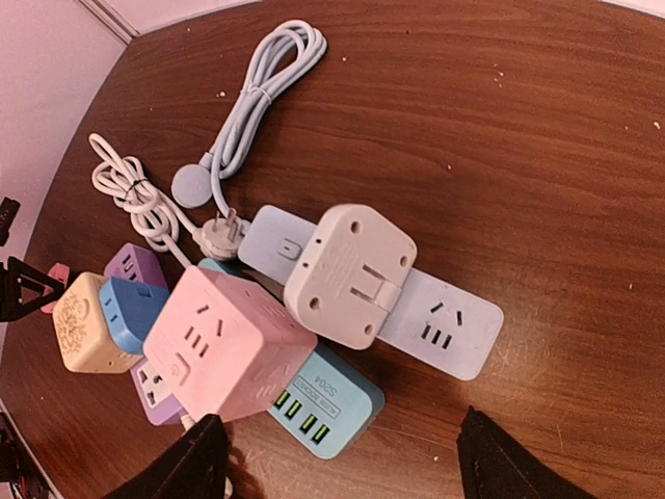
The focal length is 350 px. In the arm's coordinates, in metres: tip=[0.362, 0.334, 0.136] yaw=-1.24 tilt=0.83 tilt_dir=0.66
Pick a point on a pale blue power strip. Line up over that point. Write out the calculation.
Pale blue power strip: pixel (328, 404)
Spot straight below the gripper: (409, 402)
Gap right in the image: about -0.040 m
Gap up in the image: about 0.002 m
Image right, in the arm's axes = (cos(yaw), sin(yaw)) = (cos(-1.24), sin(-1.24)) = (0.325, -0.946)
Image up, in the arm's axes = (-sin(yaw), cos(yaw)) = (0.946, 0.325)
Move = gap right * image right + gap up * image up = -0.040 * (0.325, -0.946) + 0.002 * (0.946, 0.325) = (-0.011, 0.038) m
Goal = tip + move = (0.362, 0.334) + (-0.011, 0.038) = (0.351, 0.372) m
Length of the move = sqrt((-0.011)^2 + 0.038^2) = 0.040 m
Lined up to begin with (within 0.02 m)? 0.040 >= 0.02, so no
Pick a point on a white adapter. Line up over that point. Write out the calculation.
White adapter: pixel (343, 288)
Spot straight below the gripper: (409, 402)
Gap right in the image: about -0.018 m
Gap up in the image: about 0.059 m
Image right, in the arm's axes = (cos(yaw), sin(yaw)) = (cos(-1.24), sin(-1.24)) = (0.325, -0.946)
Image up, in the arm's axes = (-sin(yaw), cos(yaw)) = (0.946, 0.325)
Move = gap right * image right + gap up * image up = -0.018 * (0.325, -0.946) + 0.059 * (0.946, 0.325) = (0.050, 0.036) m
Goal = tip + move = (0.362, 0.334) + (0.050, 0.036) = (0.412, 0.370) m
Length of the move = sqrt(0.050^2 + 0.036^2) = 0.062 m
Lined up to begin with (within 0.02 m)? 0.062 >= 0.02, so no
